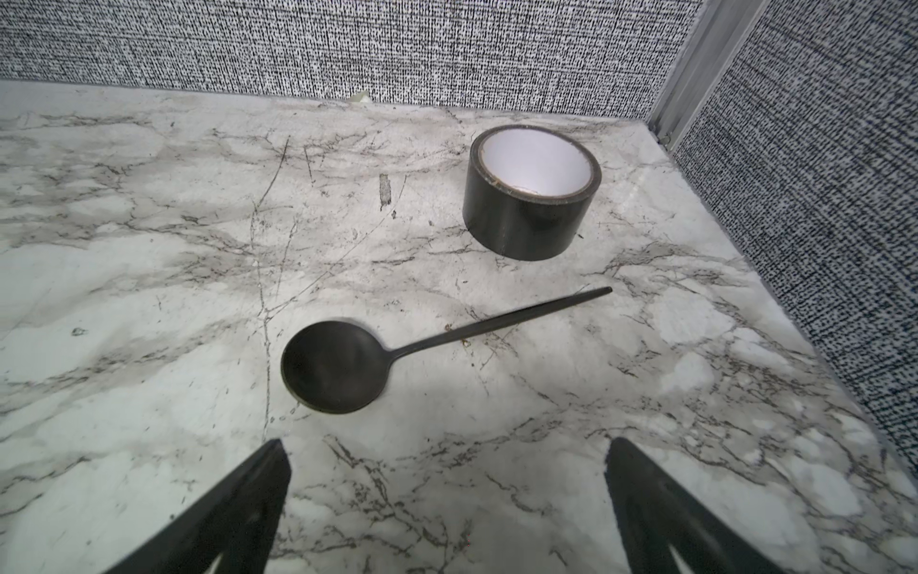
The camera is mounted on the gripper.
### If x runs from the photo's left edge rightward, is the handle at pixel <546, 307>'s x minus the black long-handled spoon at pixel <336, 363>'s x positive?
Yes.

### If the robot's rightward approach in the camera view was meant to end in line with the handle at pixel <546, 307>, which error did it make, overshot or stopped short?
Stopped short.

